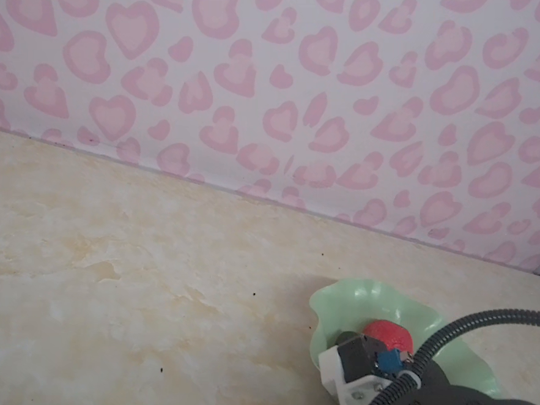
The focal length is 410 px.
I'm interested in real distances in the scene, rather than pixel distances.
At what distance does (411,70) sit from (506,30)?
0.129 m

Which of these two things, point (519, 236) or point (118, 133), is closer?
point (118, 133)

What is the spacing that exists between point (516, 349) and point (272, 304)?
40.1 centimetres

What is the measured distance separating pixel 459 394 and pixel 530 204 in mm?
742

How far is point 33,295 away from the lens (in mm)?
393

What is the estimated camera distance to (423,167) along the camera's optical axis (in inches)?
30.83

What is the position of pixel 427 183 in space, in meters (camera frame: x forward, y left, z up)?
(0.805, -0.266, 0.029)

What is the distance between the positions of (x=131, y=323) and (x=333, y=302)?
0.241 meters

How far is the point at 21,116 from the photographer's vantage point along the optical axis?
589mm

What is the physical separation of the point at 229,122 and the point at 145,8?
0.203 metres

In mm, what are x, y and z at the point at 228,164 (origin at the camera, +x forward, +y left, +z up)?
(709, 78, 60)

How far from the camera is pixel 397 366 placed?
0.349 metres

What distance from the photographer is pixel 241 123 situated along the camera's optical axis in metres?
0.672

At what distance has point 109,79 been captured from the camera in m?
0.589

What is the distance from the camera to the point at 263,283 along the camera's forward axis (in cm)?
56.4

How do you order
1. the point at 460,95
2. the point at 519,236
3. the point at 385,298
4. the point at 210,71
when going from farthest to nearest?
1. the point at 519,236
2. the point at 460,95
3. the point at 210,71
4. the point at 385,298

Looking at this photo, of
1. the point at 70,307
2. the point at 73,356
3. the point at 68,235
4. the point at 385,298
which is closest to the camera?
the point at 73,356

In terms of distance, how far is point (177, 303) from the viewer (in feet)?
1.548

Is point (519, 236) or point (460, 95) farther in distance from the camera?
point (519, 236)

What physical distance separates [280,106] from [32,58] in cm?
38.1

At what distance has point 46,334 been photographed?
1.210 ft

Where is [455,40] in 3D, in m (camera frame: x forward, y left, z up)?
(0.666, -0.254, 0.217)

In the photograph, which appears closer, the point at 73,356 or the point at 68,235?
the point at 73,356
